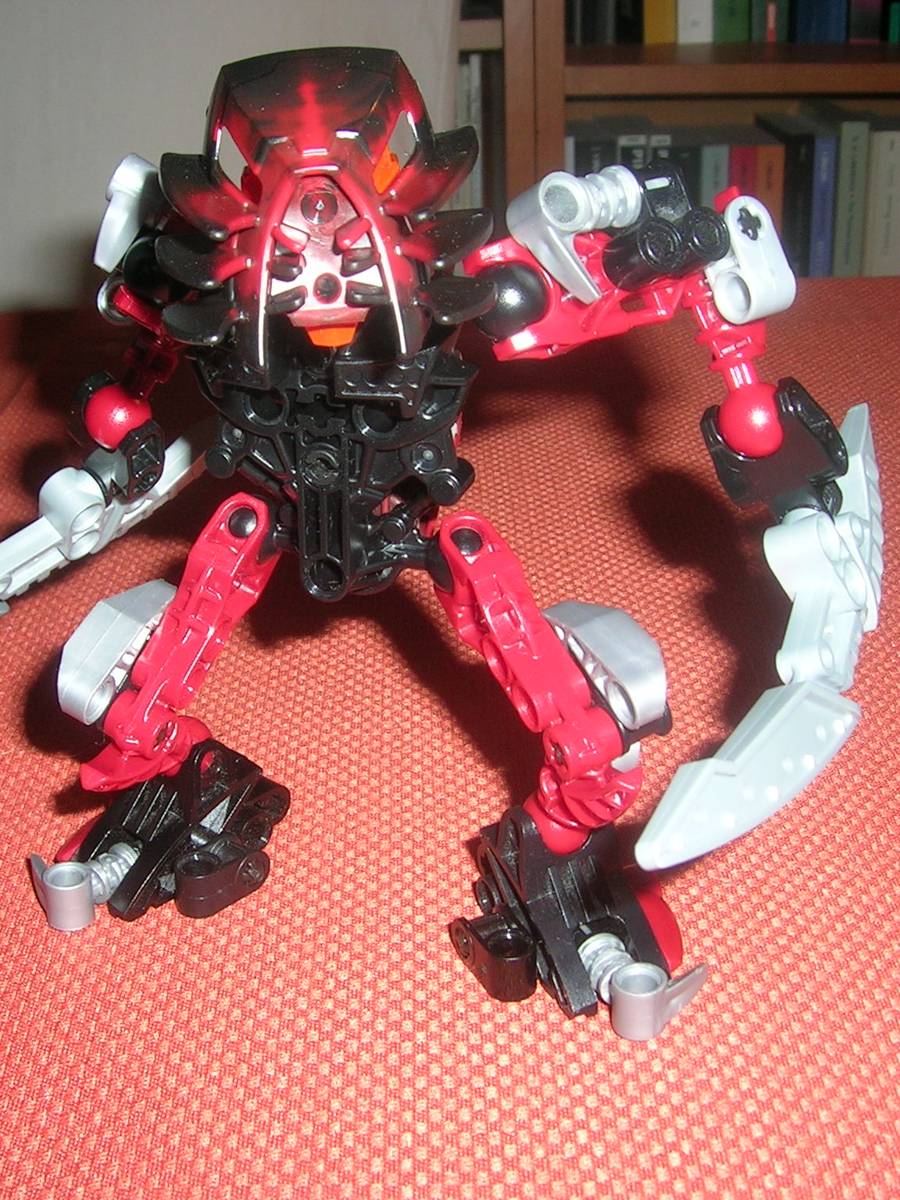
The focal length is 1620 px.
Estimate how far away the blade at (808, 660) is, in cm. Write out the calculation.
Opposite edges: (865, 404), (675, 865)
Actual size ≈ 6.7 cm
Size in the image = √((865 − 675)² + (865 − 404)²) = 499 px
Distance from the camera = focal length × actual size / size in the image = 1620 × 6.7 / 499 = 21.8 cm
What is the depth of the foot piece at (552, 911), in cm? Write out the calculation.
Opposite edges: (450, 931), (678, 931)
Actual size ≈ 3.3 cm
Size in the image = 678 − 450 = 228 px
Distance from the camera = focal length × actual size / size in the image = 1620 × 3.3 / 228 = 23.4 cm
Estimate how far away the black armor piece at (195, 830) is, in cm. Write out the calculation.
Opposite edges: (107, 902), (286, 788)
Actual size ≈ 3.3 cm
Size in the image = √((286 − 107)² + (902 − 788)²) = 212 px
Distance from the camera = focal length × actual size / size in the image = 1620 × 3.3 / 212 = 25.2 cm
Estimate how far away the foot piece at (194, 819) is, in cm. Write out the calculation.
Opposite edges: (106, 902), (286, 787)
Actual size ≈ 3.3 cm
Size in the image = √((286 − 106)² + (902 − 787)²) = 214 px
Distance from the camera = focal length × actual size / size in the image = 1620 × 3.3 / 214 = 25.0 cm
